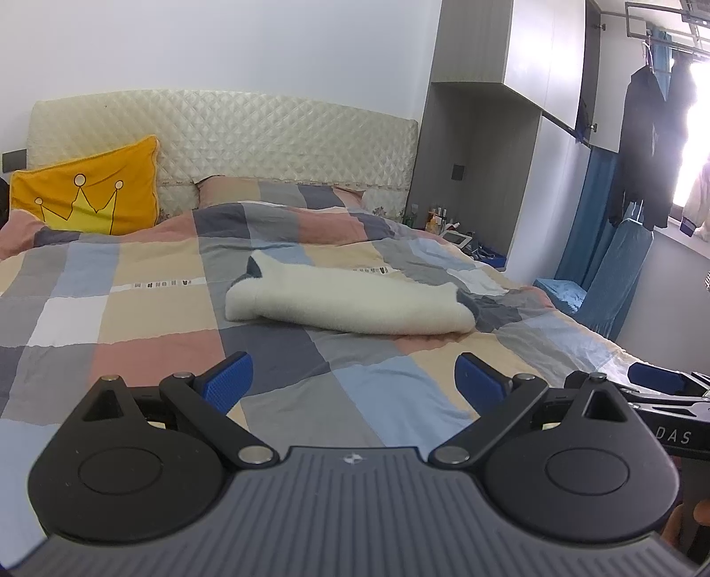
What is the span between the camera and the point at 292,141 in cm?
130.3

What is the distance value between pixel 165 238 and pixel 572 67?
2101 mm

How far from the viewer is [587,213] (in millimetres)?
1809

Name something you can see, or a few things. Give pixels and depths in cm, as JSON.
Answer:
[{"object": "yellow crown cushion", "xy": [89, 195], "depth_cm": 85.4}, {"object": "cream fleece garment", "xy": [351, 304], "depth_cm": 66.1}, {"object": "quilted headboard", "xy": [222, 129], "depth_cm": 115.3}]

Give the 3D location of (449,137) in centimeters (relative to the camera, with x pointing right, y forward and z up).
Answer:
(49.7, 167.2, 77.3)

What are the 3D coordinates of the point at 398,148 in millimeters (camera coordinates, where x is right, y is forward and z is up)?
(194, 1552, 636)

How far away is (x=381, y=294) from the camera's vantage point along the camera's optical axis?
2.311ft

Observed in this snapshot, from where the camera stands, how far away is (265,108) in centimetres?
120.3

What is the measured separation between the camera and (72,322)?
1.612 feet

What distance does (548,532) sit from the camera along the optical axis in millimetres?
36

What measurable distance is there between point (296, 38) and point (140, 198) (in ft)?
3.131

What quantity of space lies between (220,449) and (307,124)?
1436mm

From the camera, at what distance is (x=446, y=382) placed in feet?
1.783

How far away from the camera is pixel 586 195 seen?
179.8 centimetres

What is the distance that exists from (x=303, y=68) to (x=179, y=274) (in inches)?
42.51

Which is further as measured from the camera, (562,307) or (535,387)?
(562,307)

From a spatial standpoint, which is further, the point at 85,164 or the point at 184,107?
the point at 184,107

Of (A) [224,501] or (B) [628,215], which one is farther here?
(B) [628,215]
